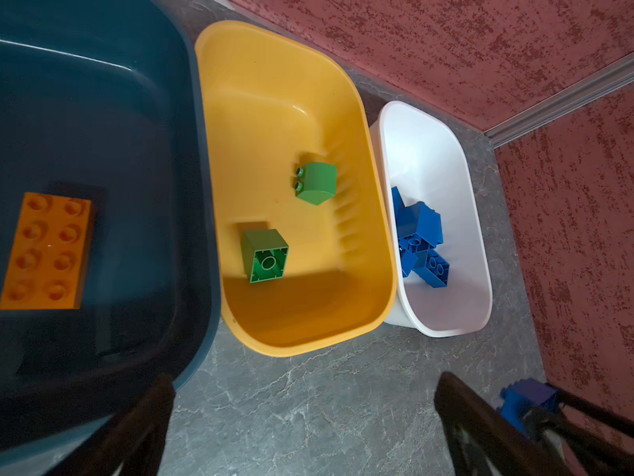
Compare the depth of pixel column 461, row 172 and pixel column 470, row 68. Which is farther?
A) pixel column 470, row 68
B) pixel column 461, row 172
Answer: A)
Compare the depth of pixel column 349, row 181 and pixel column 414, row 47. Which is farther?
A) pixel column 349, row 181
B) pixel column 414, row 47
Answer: B)
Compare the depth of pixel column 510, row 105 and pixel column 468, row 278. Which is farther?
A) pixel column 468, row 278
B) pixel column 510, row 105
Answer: B)
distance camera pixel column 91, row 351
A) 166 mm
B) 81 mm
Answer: A)
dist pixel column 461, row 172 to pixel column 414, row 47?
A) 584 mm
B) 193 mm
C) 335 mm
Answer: B)
